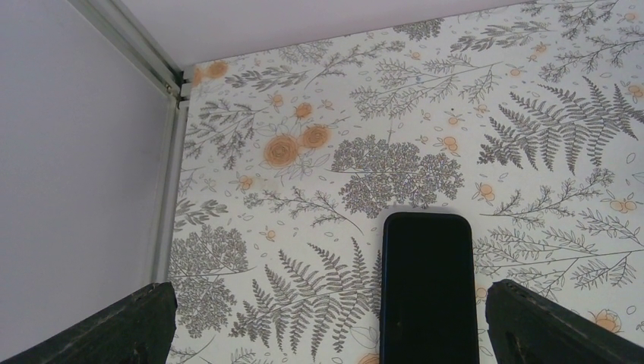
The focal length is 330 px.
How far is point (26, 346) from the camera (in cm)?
25.9
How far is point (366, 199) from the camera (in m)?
0.326
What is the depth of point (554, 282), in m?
0.268
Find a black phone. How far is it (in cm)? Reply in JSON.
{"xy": [427, 307], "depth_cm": 26.9}
